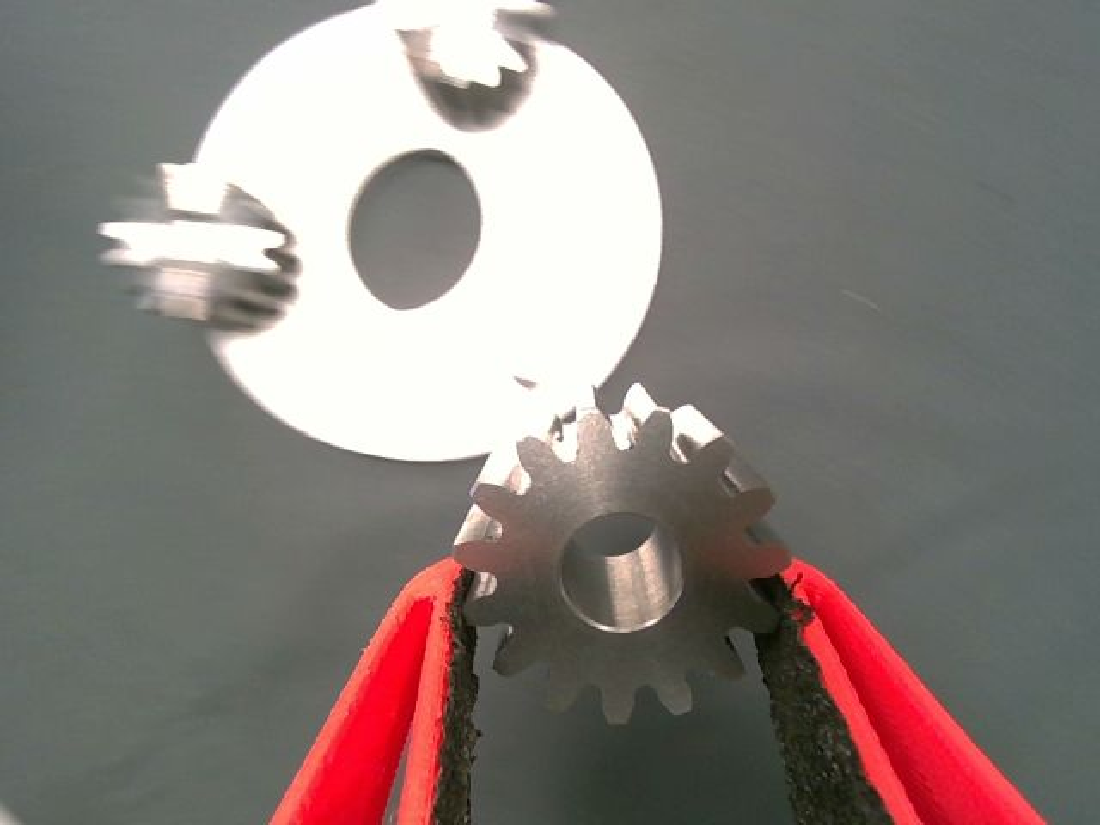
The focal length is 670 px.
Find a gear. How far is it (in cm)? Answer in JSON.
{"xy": [640, 614], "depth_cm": 8.6}
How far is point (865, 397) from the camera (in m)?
0.19
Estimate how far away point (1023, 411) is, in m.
0.18
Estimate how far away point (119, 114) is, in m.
0.20
